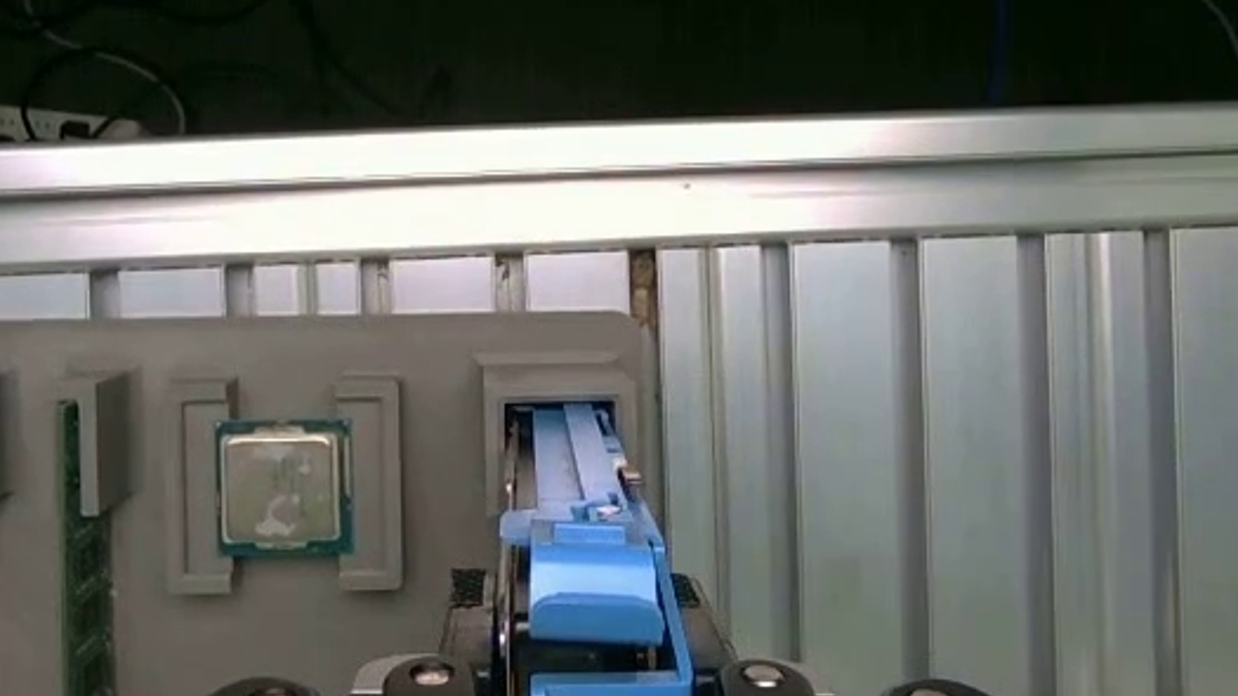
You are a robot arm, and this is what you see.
[request] Verify: width of the square chip > 2 cm?
[reply] yes
[request] Give me the range from the camera to the square chip. Roughly is fine.
[reply] 26 cm
